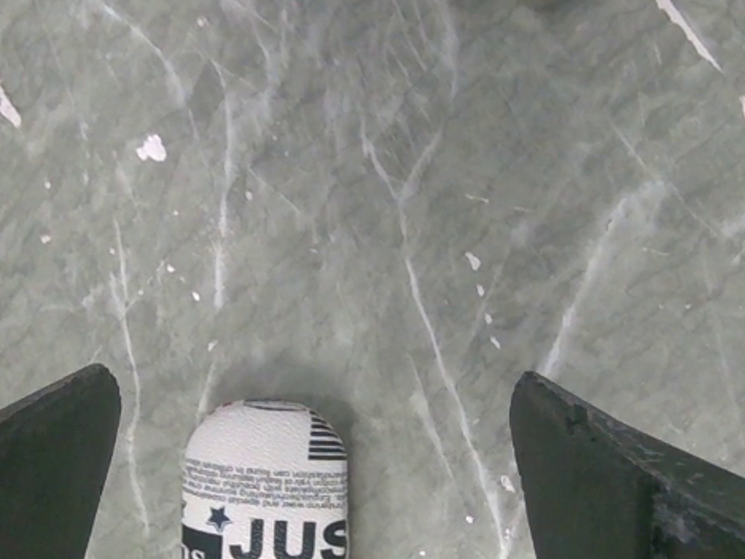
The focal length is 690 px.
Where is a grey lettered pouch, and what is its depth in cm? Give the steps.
Location: (268, 550)
Endpoints: (180, 538), (347, 538)
Size in the image = 347 - 180 = 167 px
Actual size ~ 6.0 cm
Distance = focal length * actual size / size in the image = 690 * 6.0 / 167 = 24.8 cm
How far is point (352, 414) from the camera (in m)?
0.266
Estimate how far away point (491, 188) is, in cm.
24.6
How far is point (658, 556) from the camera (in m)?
0.081
